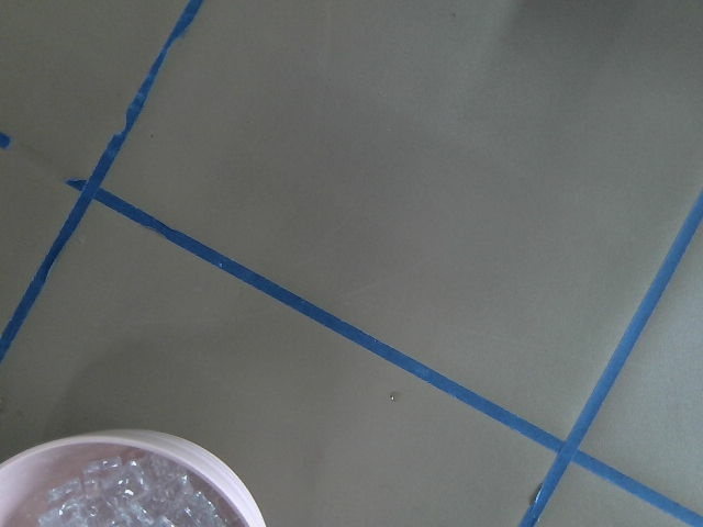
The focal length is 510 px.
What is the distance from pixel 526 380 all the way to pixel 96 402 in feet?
1.040

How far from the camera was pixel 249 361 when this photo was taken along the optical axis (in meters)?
0.374

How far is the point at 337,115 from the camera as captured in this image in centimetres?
37.6

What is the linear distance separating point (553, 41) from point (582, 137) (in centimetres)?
7.5

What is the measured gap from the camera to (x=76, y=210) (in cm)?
37.9

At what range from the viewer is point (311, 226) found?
1.229 ft

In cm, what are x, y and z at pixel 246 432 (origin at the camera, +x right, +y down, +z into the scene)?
(-7.8, 12.5, 37.3)

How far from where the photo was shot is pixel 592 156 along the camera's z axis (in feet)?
1.219

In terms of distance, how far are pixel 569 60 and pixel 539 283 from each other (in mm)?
166

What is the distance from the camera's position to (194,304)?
14.78 inches

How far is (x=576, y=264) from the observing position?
370 millimetres

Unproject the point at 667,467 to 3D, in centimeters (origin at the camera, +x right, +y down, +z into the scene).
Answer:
(22.8, 14.9, 36.7)

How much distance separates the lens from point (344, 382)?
37.2 cm

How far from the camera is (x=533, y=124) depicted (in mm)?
373

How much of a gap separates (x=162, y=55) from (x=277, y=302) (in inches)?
8.04

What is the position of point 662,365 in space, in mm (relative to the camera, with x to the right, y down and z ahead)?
(225, 75, 368)

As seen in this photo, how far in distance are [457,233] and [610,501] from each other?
224mm

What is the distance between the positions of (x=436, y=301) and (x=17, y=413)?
322 millimetres
